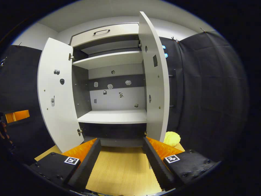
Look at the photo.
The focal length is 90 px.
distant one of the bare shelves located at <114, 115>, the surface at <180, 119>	surface at <180, 119>
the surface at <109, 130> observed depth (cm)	69.4
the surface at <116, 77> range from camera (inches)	28.5
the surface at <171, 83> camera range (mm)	820
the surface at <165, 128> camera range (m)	0.207
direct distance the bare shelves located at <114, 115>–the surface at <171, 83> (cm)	66.7
